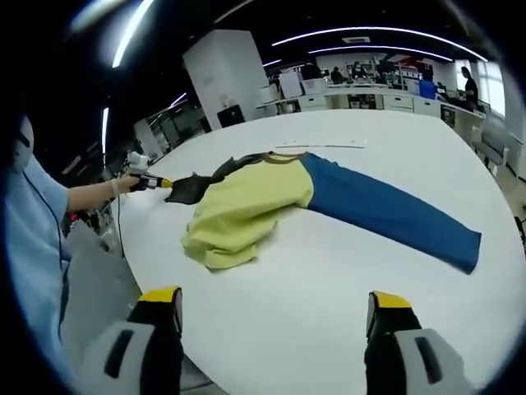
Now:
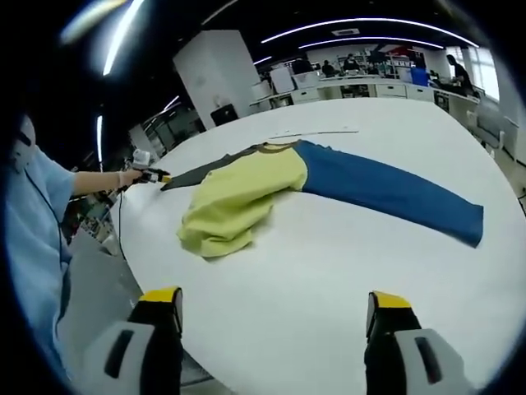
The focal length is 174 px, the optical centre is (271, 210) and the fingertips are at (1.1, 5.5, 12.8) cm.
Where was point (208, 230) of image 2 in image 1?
[213, 243]
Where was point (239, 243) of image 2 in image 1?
[243, 257]
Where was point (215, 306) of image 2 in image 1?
[218, 316]
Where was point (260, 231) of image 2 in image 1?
[264, 246]
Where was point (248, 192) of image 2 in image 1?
[254, 206]
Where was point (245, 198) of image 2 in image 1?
[251, 212]
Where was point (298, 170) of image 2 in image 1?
[304, 186]
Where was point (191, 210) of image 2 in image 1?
[196, 218]
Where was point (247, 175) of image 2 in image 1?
[254, 187]
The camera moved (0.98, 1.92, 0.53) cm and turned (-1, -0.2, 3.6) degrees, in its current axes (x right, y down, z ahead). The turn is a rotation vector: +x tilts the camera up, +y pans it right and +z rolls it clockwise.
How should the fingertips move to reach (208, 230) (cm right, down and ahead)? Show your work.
In image 1: (213, 243)
Lens distortion: too large to triangulate
Depth by eye: about 24.1 cm
Right of the camera: about -9.2 cm
Down from the camera: about 2.9 cm
From the fingertips = (right, down, depth) - fingertips = (-9.2, 2.9, 24.1) - (1.1, 5.5, 12.8) = (-10.3, -2.6, 11.3) cm
Would the fingertips close on that exact spot? no
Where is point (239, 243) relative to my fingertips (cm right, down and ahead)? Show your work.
In image 1: (243, 257)
Lens distortion: too large to triangulate
Depth by eye: about 23.7 cm
Right of the camera: about -4.5 cm
Down from the camera: about 4.6 cm
From the fingertips = (right, down, depth) - fingertips = (-4.5, 4.6, 23.7) - (1.1, 5.5, 12.8) = (-5.6, -0.9, 10.9) cm
Would the fingertips close on that exact spot? no
